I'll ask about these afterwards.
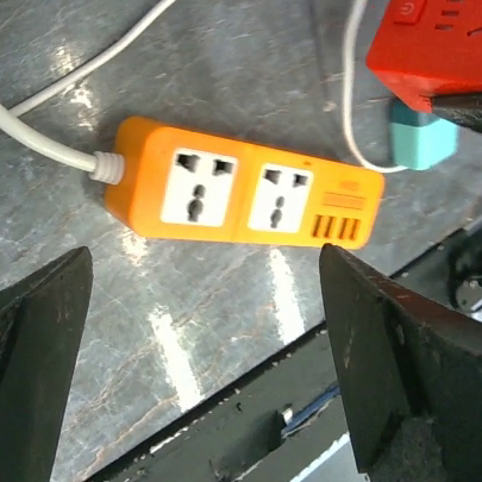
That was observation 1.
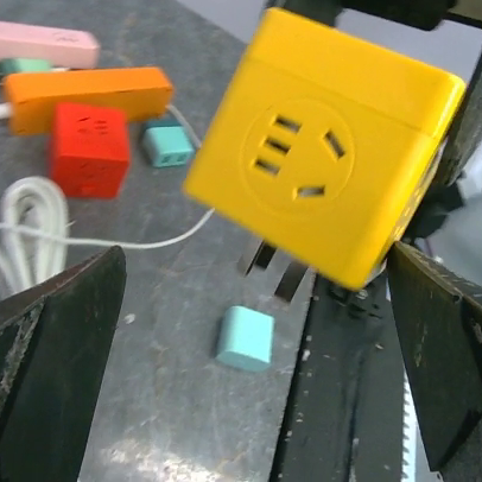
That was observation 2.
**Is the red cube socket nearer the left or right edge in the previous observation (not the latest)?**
Right.

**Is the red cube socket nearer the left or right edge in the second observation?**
Left.

